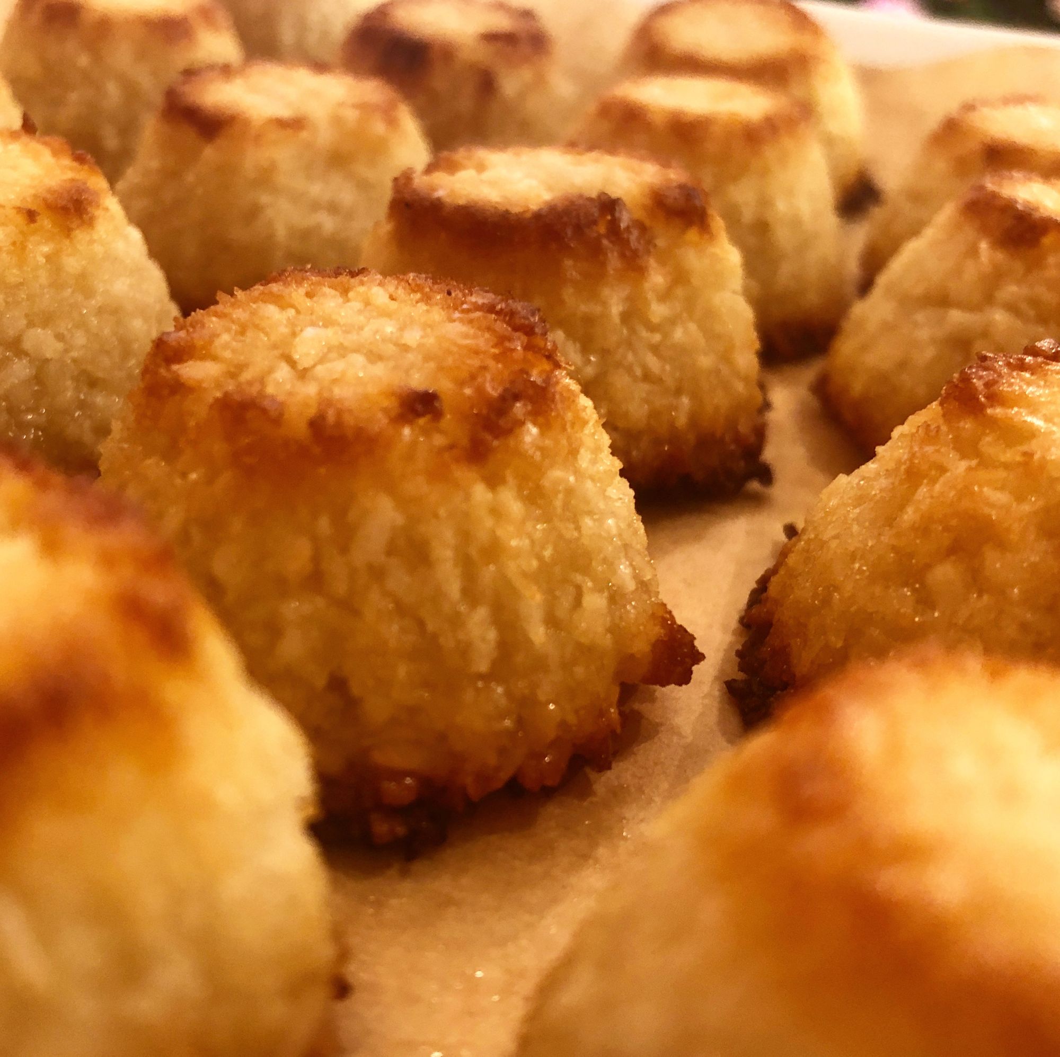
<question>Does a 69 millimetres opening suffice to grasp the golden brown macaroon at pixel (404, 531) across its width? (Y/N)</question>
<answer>Y</answer>
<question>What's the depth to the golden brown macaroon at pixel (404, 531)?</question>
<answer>151 millimetres</answer>
